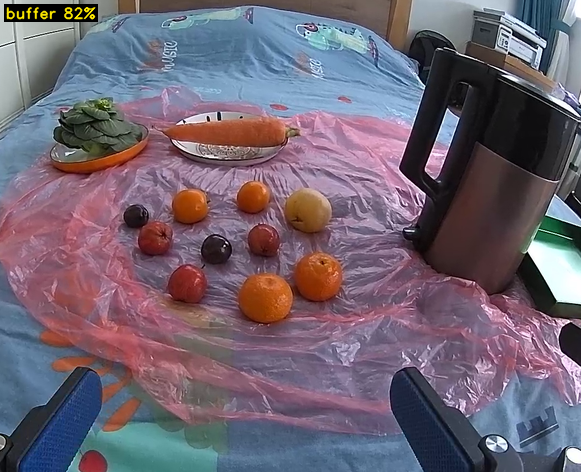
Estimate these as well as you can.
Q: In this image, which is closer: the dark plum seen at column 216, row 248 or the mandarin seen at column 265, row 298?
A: mandarin
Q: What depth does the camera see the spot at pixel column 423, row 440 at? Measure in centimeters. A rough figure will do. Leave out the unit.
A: 8
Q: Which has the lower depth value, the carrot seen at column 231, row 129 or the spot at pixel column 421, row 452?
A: spot at pixel column 421, row 452
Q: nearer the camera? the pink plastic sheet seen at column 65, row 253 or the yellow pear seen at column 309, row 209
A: pink plastic sheet
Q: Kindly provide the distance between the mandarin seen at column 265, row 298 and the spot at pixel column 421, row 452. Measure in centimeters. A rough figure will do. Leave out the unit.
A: 20
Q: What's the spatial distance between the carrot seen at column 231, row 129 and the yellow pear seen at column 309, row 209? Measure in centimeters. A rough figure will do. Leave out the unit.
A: 22
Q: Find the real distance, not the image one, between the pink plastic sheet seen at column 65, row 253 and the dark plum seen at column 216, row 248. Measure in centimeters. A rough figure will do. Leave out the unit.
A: 15
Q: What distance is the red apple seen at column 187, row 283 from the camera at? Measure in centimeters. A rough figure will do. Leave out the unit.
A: 28
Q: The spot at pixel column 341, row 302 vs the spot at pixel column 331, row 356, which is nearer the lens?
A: spot at pixel column 331, row 356
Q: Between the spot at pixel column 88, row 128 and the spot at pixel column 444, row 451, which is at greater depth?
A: spot at pixel column 88, row 128
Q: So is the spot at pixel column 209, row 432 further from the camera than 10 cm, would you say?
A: Yep
